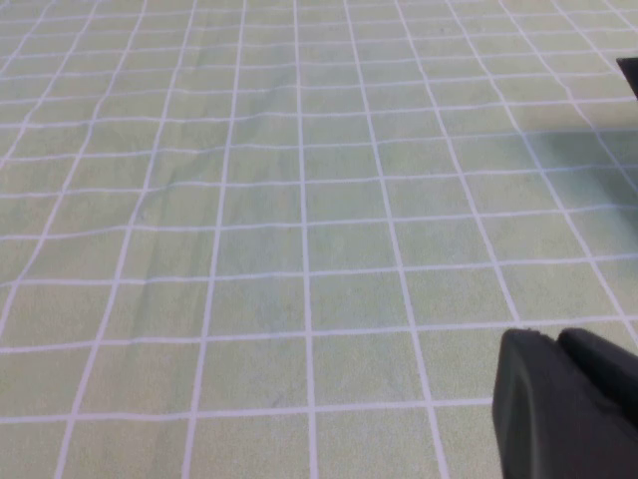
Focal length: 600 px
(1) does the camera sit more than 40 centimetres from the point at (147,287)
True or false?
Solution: False
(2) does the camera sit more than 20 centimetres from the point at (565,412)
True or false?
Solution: False
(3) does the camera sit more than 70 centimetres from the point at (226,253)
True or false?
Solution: False
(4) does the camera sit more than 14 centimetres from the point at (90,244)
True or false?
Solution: True
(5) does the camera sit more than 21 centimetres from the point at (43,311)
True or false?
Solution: True
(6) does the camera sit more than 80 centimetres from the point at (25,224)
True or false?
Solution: False
